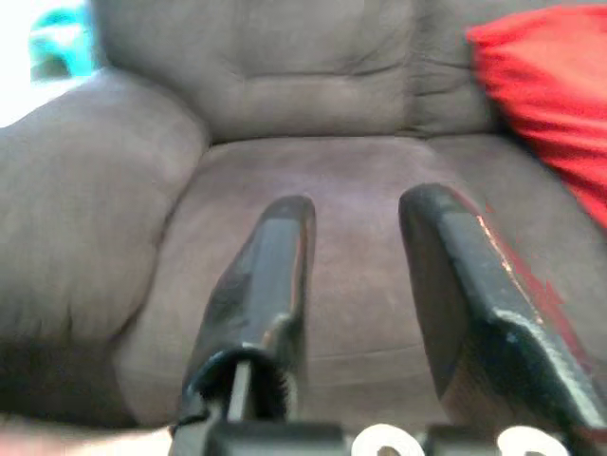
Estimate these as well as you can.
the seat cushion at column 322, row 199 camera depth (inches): 22.0
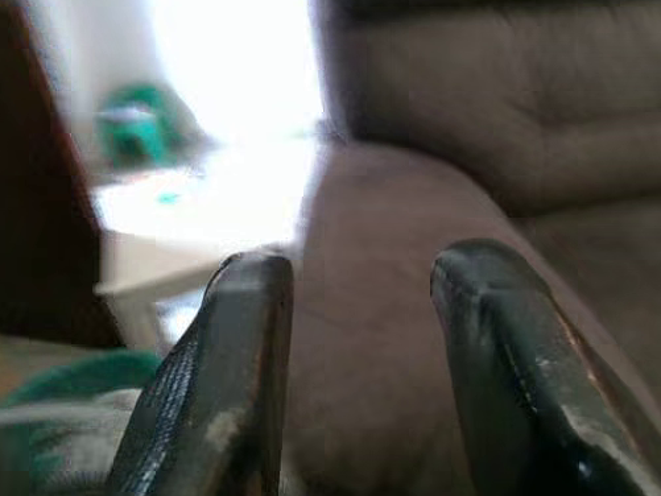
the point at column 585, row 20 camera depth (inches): 30.9
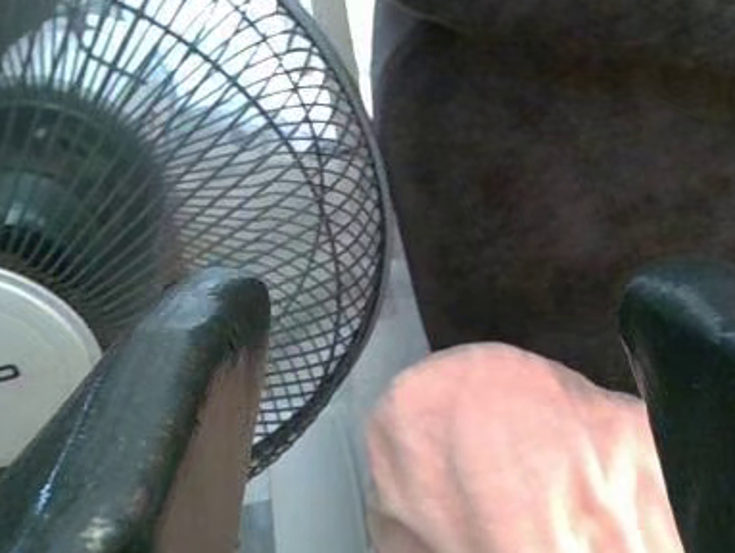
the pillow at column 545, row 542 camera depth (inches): 12.6
